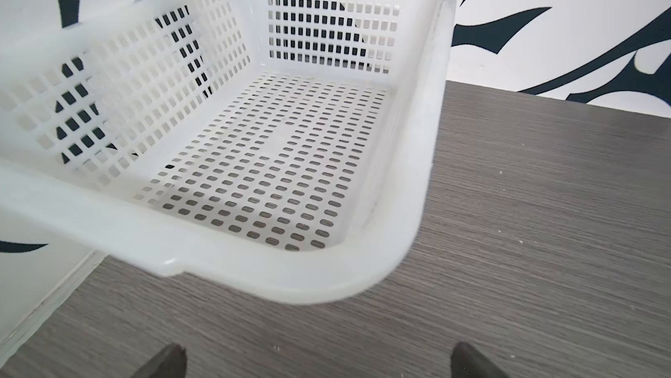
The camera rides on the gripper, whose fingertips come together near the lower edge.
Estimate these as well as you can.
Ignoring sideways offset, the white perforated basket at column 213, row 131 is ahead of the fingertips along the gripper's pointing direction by 23.1 cm.
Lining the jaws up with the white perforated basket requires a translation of 10.1 cm left and 2.3 cm up.
